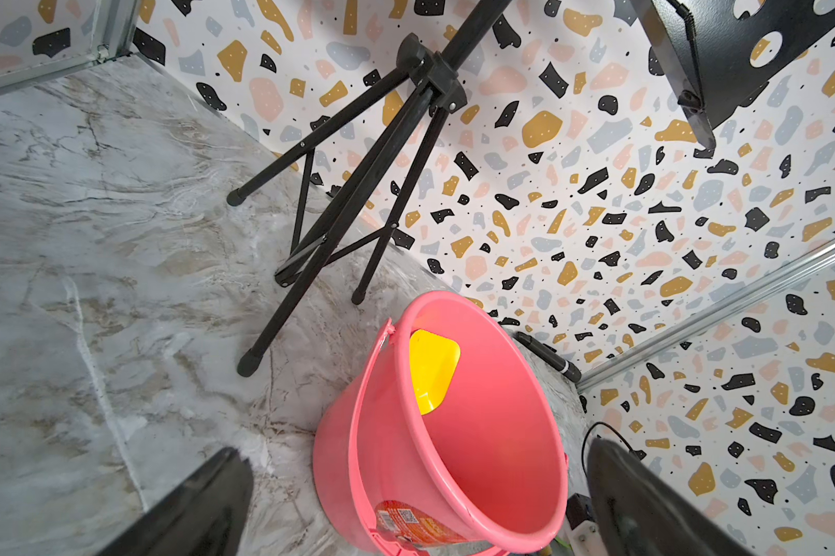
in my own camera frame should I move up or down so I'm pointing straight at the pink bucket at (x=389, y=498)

Down.

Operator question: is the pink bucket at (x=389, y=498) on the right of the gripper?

No.

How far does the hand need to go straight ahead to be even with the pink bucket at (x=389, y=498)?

94 millimeters.

